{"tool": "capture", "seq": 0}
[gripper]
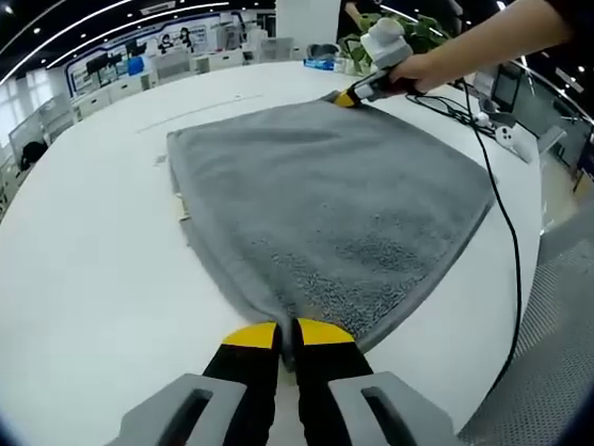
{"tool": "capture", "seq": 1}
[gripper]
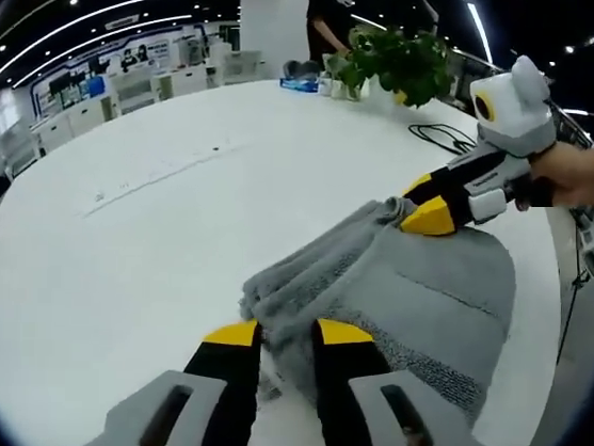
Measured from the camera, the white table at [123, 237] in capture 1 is 19 cm away.
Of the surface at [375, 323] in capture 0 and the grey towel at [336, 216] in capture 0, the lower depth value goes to the surface at [375, 323] in capture 0.
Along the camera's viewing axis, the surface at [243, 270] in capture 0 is 14 cm out.
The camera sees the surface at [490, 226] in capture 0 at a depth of 18 cm.
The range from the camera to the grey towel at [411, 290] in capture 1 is 14 cm.
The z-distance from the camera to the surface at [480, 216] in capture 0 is 19 cm.
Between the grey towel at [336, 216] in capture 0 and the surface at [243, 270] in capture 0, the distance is 8 cm.
